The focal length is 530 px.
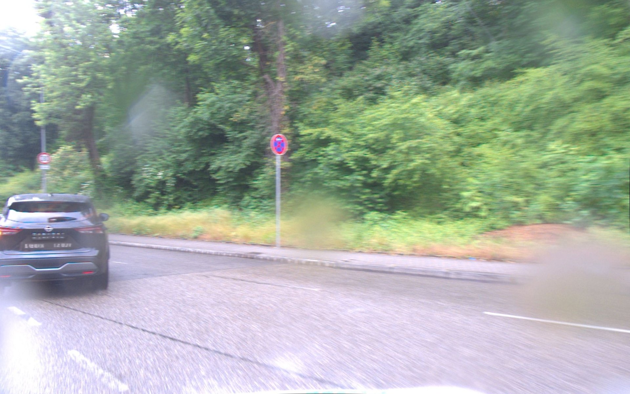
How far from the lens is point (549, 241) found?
1260cm

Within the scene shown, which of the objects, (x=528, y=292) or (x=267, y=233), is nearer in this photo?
(x=528, y=292)

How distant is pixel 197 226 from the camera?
19129 mm

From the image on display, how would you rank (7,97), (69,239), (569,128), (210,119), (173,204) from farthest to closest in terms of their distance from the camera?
(7,97) → (173,204) → (210,119) → (569,128) → (69,239)

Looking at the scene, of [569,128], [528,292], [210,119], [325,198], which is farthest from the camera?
[210,119]

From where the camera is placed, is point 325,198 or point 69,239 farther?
point 325,198

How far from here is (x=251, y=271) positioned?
11.7 metres

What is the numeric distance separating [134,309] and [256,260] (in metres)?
6.69

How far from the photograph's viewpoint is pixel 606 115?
50.0 ft

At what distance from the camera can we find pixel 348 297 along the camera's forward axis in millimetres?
8366

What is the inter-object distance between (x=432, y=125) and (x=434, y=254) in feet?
19.4

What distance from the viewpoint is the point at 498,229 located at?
14.9 metres

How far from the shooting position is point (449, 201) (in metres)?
16.1

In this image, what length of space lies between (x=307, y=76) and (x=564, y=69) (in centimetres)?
863

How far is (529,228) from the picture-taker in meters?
13.8

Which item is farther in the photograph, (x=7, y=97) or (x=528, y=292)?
(x=7, y=97)

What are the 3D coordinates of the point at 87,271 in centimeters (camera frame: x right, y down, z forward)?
(-349, 110, 795)

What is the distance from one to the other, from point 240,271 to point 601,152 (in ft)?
36.3

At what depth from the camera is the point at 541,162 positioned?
54.8ft

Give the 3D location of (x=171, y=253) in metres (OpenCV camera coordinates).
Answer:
(-4.46, 1.72, 15.92)

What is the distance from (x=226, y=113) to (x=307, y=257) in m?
11.8

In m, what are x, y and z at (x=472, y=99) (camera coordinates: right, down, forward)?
(6.12, -3.59, 21.25)

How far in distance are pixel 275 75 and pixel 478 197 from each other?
9.34 metres
